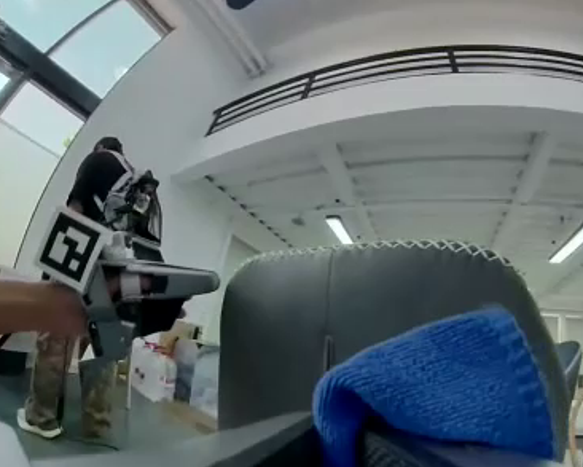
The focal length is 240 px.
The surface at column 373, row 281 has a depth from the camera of 17.5 cm.
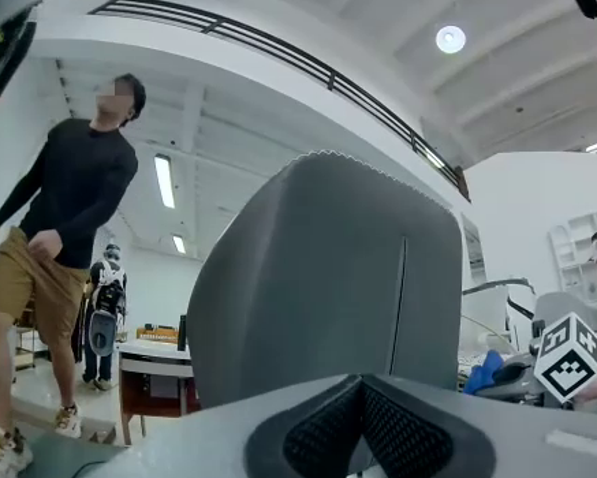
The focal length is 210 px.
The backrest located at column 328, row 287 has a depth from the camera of 18.0 cm.
